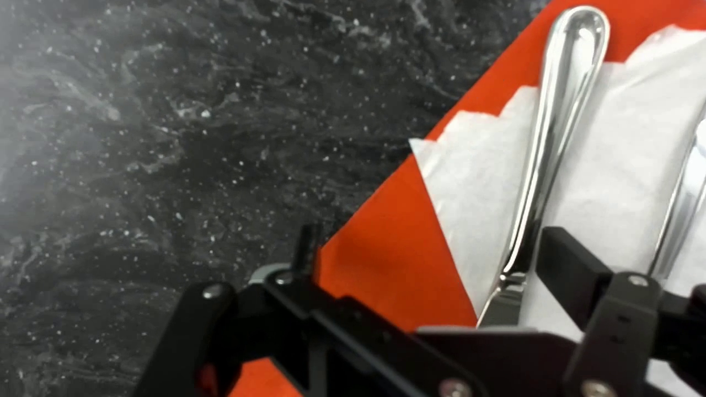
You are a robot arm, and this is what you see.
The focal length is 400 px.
### Measure the point at 5,44 to the point at 260,352, straight line. I need it in centimetres. A rough figure will do. Number only.
16

### Measure the point at 581,251 to the point at 209,325, straight line. I need it in centimetres. A rough figure will do. Number only.
12

### Measure the point at 180,266 to the point at 394,91, straight line. I need it in centimetres. A rough figure will do. Number only.
12

### How far away does the point at 401,240 sit from the point where this was shot (centimetres)? A rough figure will do. Number only.
17

